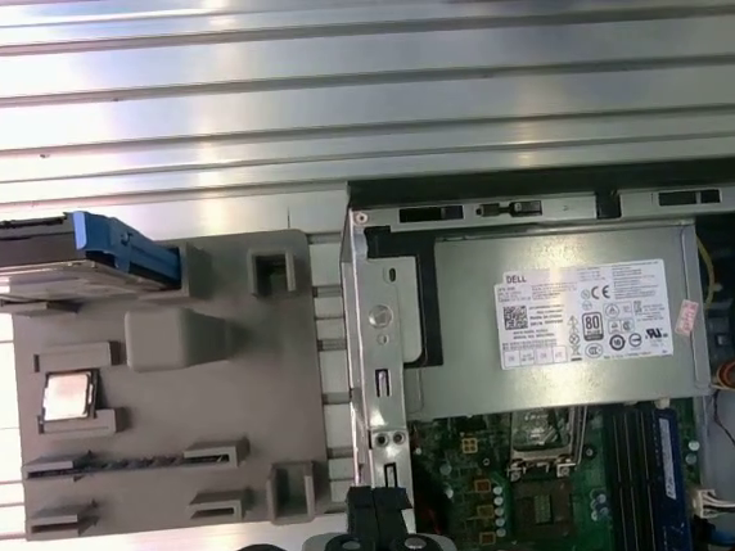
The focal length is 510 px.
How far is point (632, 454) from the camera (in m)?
0.356
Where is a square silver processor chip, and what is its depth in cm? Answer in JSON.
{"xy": [68, 398], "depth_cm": 35.4}
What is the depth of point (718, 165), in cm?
21.3
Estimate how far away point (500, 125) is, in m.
0.387
